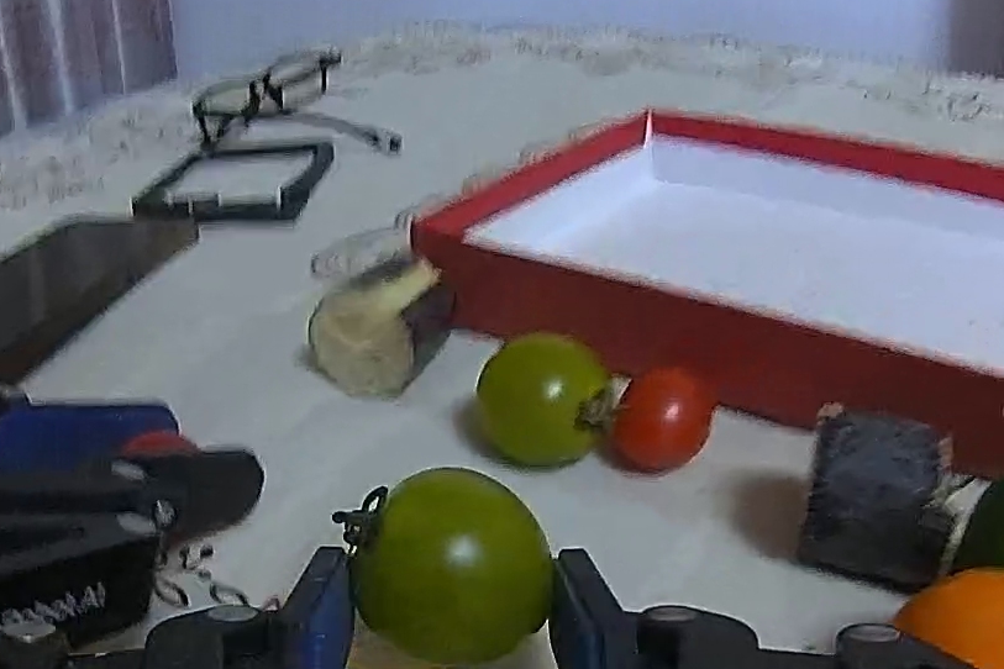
Question: Say someone nudges the red-walled white-floored box at <807, 270> straight toward the middle of the picture. Would it slide right or left?
A: right B: left
Answer: B

Question: To drag the red-walled white-floored box at <807, 270> toward the centre of the photo, which way should it be pulled, left or right?
A: right B: left
Answer: B

